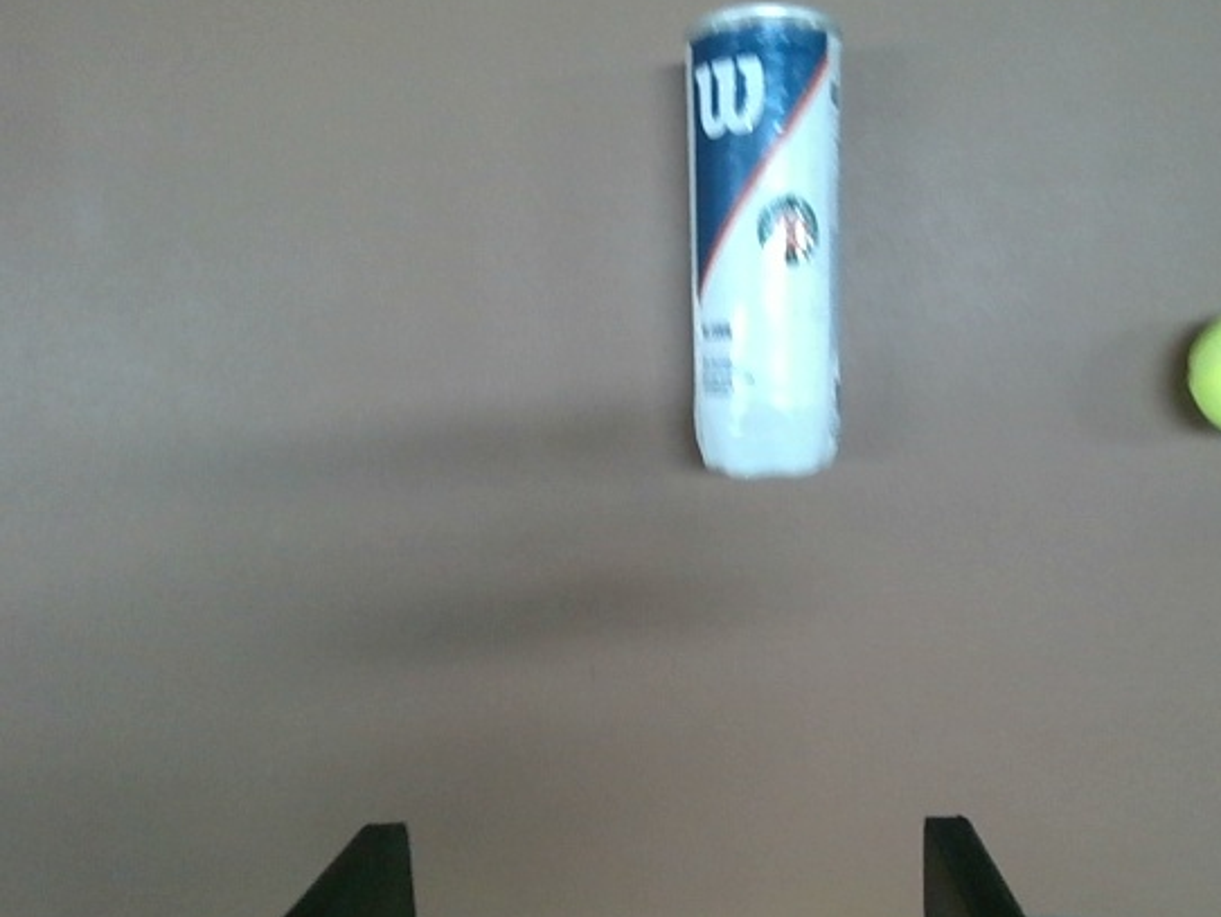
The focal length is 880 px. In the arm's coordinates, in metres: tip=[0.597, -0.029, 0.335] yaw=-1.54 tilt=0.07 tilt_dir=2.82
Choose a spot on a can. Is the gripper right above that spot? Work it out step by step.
Can: pixel (767, 239)
Where the gripper would land: (716, 510)
Error right in the image ~ 0.027 m
Error up in the image ~ 0.139 m
Image right, in the arm's axes = (cos(yaw), sin(yaw)) = (cos(-1.54), sin(-1.54)) = (0.031, -1.000)
Image up, in the arm's axes = (-sin(yaw), cos(yaw)) = (1.000, 0.031)
Move = error right * image right + error up * image up = 0.027 * (0.031, -1.000) + 0.139 * (1.000, 0.031) = (0.140, -0.023) m
Goal = tip + move = (0.597, -0.029) + (0.140, -0.023) = (0.737, -0.052) m
Distance to move = sqrt(0.140**2 + (-0.023)**2) = 0.142 m
Lined up (within 0.02 m)? 0.142 >= 0.02, so no
